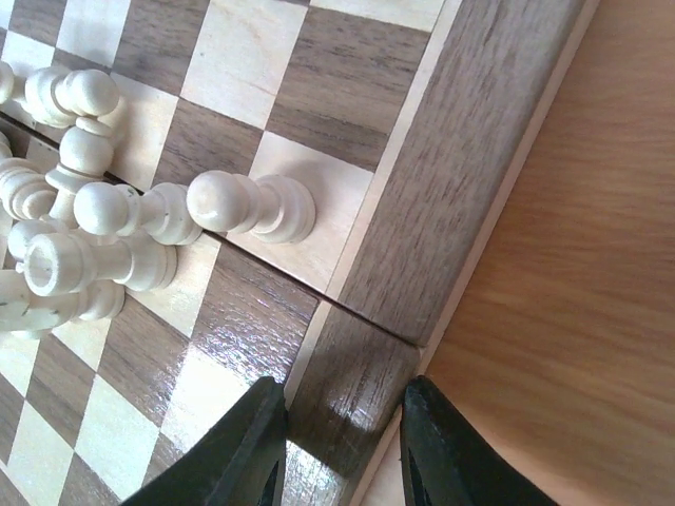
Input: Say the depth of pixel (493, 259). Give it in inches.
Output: Roughly 3.9 in
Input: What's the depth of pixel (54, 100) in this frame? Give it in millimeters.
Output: Roughly 137 mm
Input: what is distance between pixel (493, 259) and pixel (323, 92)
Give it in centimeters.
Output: Roughly 6.0 cm
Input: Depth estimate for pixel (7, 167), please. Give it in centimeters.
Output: Roughly 14.3 cm
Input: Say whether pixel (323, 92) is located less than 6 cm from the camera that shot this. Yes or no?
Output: No
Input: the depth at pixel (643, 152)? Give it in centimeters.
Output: Roughly 8.6 cm
